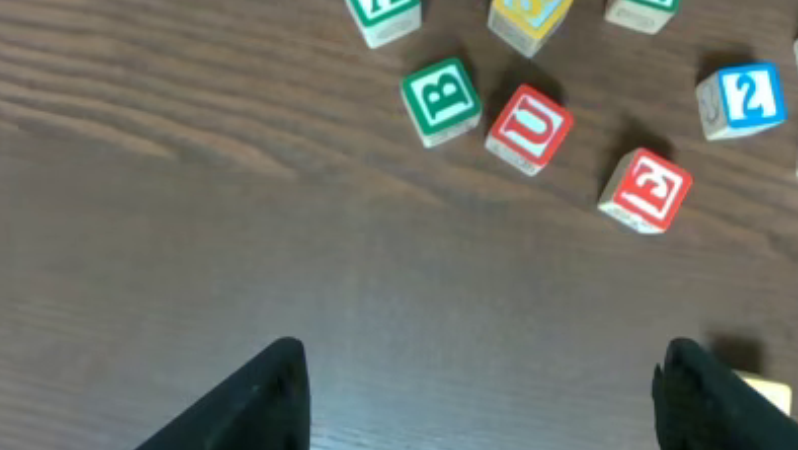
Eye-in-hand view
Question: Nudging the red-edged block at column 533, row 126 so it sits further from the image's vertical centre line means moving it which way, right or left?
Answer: Right.

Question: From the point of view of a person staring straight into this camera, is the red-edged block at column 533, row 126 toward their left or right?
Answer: Left.

